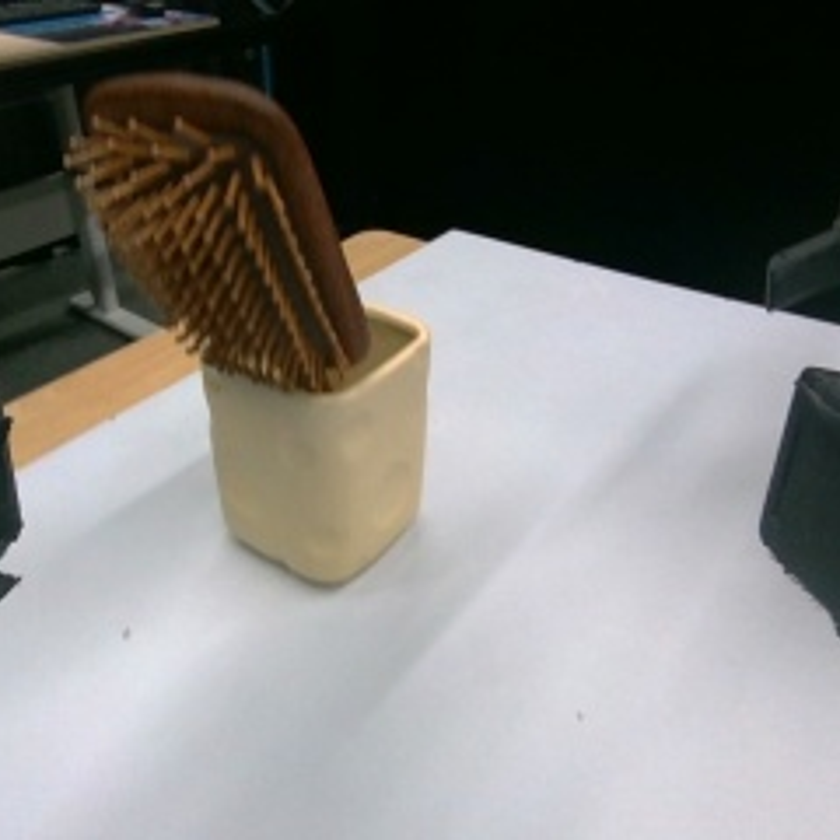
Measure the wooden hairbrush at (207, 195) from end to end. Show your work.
True size ≈ 12.3 cm
Edges: (141, 76), (317, 391)
Size in pixels = √((317 − 141)² + (391 − 76)²) = 361 px
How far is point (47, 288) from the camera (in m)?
2.130
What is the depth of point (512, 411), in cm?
47.9
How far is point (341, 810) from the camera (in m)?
0.274
